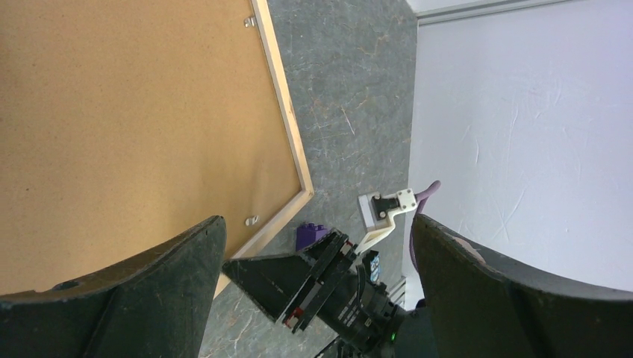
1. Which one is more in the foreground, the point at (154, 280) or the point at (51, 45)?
the point at (154, 280)
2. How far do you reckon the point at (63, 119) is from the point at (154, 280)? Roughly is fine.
7 inches
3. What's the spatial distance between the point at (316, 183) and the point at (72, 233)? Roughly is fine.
12 inches
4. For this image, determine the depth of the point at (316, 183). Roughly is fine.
19 inches
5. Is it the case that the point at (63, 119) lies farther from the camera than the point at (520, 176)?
nope
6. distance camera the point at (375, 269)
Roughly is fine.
27 inches
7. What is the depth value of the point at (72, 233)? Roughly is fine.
8 inches
